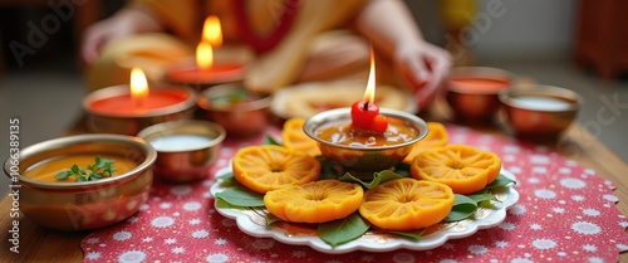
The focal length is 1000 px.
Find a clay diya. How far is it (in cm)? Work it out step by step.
Pixel: (136, 106)
Edges: (86, 112), (195, 98)
Apparent span = sqrt((195 - 86)^2 + (112 - 98)^2) = 110 px
Physical span: about 11.3 cm
Distance from the camera = focal length * physical span / apparent span = 1000 * 11.3 / 110 = 102.7 cm
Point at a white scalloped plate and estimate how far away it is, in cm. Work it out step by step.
Pixel: (368, 238)
Edges: (220, 213), (504, 218)
Apparent span = sqrt((504 - 220)^2 + (218 - 213)^2) = 284 px
Physical span: about 22.3 cm
Distance from the camera = focal length * physical span / apparent span = 1000 * 22.3 / 284 = 78.5 cm
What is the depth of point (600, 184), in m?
0.902
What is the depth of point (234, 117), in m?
1.027
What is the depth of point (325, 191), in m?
0.806
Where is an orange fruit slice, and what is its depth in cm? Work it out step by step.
Pixel: (314, 201)
Edges: (265, 204), (363, 195)
Apparent span = sqrt((363 - 265)^2 + (204 - 195)^2) = 98 px
Physical span: about 7.7 cm
Distance from the camera = focal length * physical span / apparent span = 1000 * 7.7 / 98 = 78.6 cm
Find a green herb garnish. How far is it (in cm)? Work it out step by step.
Pixel: (89, 170)
Edges: (54, 176), (117, 169)
Apparent span = sqrt((117 - 54)^2 + (176 - 169)^2) = 63 px
Physical span: about 5.2 cm
Distance from the camera = focal length * physical span / apparent span = 1000 * 5.2 / 63 = 82.5 cm
